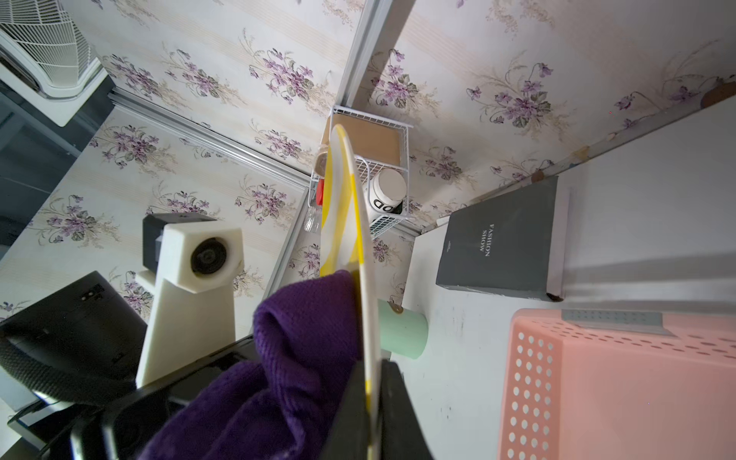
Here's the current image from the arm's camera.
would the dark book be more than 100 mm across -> Yes
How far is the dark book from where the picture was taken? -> 455 mm
